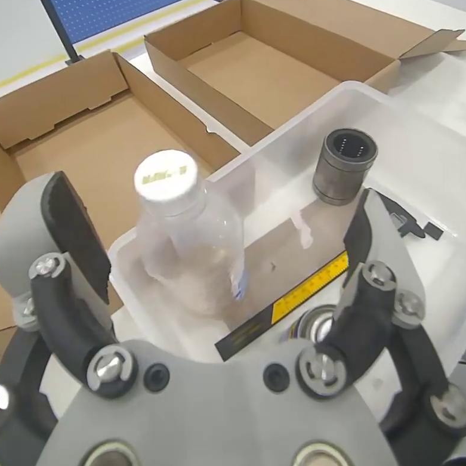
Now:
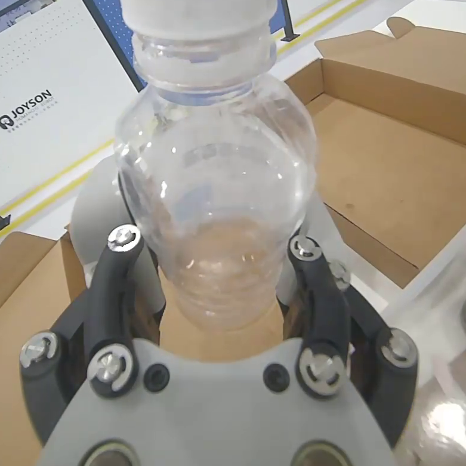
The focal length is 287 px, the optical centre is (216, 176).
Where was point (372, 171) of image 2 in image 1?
[268, 91]
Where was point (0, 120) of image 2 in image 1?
out of view
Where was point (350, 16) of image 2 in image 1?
out of view
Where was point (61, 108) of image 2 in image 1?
out of view
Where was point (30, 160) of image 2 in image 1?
out of view
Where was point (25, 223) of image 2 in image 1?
out of view
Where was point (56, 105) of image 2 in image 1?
out of view
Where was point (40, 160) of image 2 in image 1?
out of view
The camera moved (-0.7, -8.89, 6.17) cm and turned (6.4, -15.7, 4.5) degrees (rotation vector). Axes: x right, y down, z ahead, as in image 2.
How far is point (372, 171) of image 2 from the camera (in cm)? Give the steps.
Same point in image 1: (268, 91)
Lens distortion: small
With the camera's turn undone = (268, 91) rotated by (-6.4, 15.7, -4.5) degrees = (347, 112)
Shift in y = 112 - 171 = -59 px
Pixels from centre = 112 - 176 = -64 px
Depth = (focal length * move down - pixels from centre * move ahead) / shift = (287 * (-8.89) - (-64) * 6.17) / (-59) = (-2551.43 - (-394.88)) / (-59) = -2156.55 / (-59) = 36.6 cm
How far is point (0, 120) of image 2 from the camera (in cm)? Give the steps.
Same point in image 1: out of view, so can't triangulate
Estimated depth ≈ 189.2 cm
